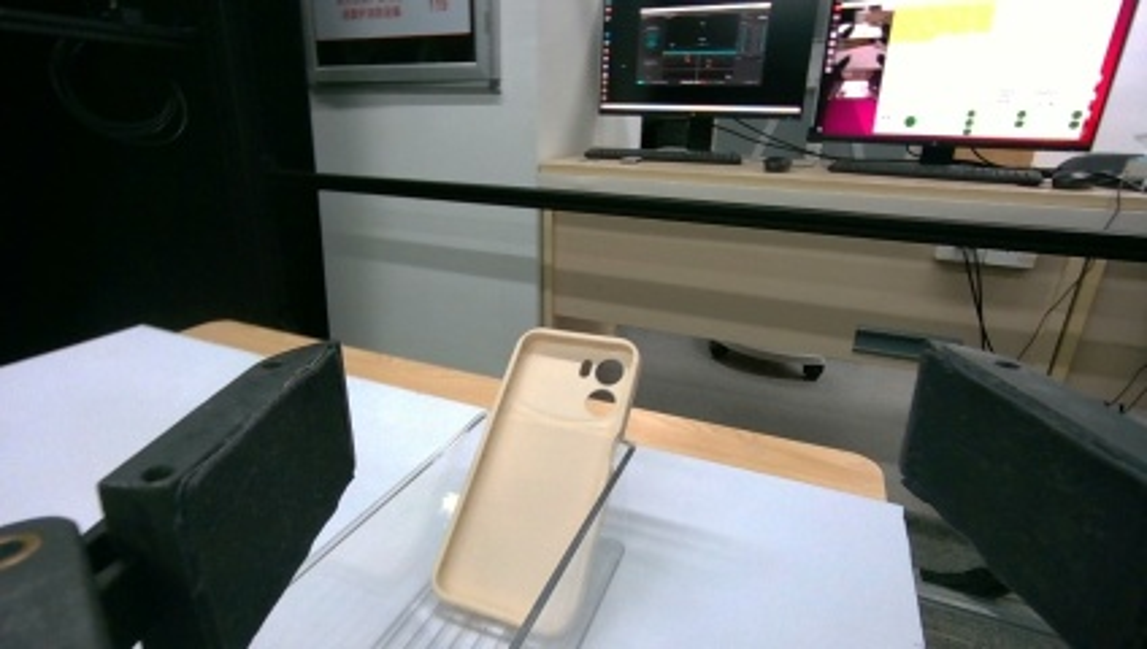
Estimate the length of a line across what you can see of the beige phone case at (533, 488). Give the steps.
Real size: about 16.6 cm
Opposite edges: (487, 614), (589, 337)
Size in pixels = sqrt((589 - 487)^2 + (614 - 337)^2) = 295 px
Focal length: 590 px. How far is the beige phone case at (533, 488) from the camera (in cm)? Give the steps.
Distance = focal length * real size / size in pixels = 590 * 16.6 / 295 = 33.2 cm
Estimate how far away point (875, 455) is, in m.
1.608
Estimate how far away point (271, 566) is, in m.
0.071
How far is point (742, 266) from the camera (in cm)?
142.9
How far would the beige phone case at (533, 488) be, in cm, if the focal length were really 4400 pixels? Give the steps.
Distance = focal length * real size / size in pixels = 4400 * 16.6 / 295 = 247.6 cm
